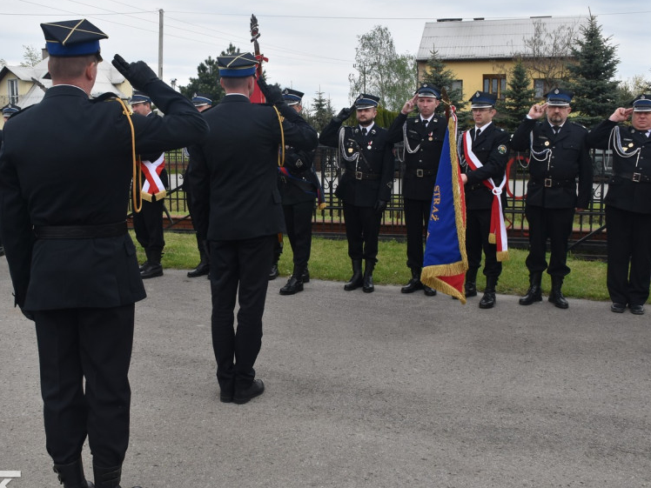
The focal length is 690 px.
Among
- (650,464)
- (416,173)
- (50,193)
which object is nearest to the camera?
(50,193)

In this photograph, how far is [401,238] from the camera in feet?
34.3

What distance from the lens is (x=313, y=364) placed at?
5274 mm

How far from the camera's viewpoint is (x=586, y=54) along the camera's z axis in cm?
2477

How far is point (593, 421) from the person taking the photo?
14.1ft

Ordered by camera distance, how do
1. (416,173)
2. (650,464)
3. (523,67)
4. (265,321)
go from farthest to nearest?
1. (523,67)
2. (416,173)
3. (265,321)
4. (650,464)

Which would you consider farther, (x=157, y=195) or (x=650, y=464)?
(x=157, y=195)

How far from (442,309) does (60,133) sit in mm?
4870

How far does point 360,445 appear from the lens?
12.7 ft

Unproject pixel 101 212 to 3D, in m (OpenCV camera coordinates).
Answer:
(-1.00, -0.14, 3.01)

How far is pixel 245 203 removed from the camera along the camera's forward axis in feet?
14.8

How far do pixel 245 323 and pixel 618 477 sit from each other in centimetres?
230

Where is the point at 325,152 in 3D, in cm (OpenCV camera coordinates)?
(0, -142, 1074)

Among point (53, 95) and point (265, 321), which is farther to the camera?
point (265, 321)

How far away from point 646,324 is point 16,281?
5524mm

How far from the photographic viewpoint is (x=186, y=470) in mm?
3572

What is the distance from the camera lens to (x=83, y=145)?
2847 mm

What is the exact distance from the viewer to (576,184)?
740cm

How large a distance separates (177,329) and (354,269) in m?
2.46

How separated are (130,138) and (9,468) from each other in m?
1.93

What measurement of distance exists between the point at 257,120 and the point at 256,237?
77 centimetres

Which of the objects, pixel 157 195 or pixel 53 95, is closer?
pixel 53 95

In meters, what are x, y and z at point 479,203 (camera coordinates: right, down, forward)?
(1.61, -0.43, 7.36)
